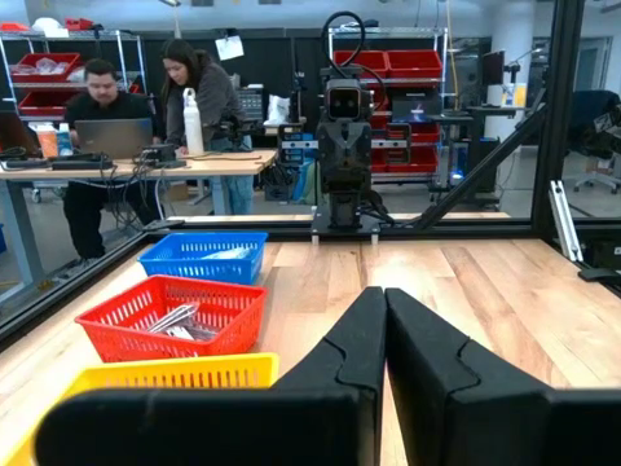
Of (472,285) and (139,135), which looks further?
(139,135)

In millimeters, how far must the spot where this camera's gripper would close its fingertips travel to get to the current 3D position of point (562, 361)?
380

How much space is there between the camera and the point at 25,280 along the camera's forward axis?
2.81 metres

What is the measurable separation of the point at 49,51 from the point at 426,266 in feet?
15.16

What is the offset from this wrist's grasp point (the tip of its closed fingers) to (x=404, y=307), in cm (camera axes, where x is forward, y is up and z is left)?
(-1.9, 0.4, -0.1)

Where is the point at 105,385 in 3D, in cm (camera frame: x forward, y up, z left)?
(33.4, -11.7, 15.7)

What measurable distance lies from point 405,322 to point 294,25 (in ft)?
14.28

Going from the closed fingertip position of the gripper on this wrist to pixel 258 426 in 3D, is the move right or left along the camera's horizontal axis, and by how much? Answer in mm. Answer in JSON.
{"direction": "left", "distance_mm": 24}

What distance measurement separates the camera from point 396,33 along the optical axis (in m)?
3.67

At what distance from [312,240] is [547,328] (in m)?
0.43

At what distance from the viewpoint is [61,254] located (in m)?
3.20

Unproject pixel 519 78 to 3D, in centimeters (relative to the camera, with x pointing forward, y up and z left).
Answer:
(372.5, 143.8, -194.3)

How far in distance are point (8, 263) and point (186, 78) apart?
189.5 centimetres

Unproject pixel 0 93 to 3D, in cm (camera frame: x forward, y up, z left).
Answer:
(409.3, 127.6, 282.8)

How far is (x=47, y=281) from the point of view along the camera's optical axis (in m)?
2.86

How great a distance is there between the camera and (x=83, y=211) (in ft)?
8.80

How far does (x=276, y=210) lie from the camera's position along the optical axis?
10.508ft

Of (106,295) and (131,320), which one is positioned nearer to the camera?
(131,320)

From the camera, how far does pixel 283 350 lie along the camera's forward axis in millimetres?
445

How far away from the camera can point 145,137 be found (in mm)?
2490

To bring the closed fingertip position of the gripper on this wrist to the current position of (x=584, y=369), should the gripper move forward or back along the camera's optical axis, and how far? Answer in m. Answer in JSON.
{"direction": "forward", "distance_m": 0.270}

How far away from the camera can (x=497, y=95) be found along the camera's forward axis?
11.860 ft

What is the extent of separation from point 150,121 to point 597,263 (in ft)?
7.88

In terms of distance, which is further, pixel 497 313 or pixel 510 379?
pixel 497 313

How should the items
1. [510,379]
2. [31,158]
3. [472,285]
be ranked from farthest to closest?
1. [31,158]
2. [472,285]
3. [510,379]

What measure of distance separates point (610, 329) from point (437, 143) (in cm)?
377.9

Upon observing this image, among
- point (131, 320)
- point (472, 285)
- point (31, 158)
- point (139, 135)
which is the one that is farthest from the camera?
point (31, 158)
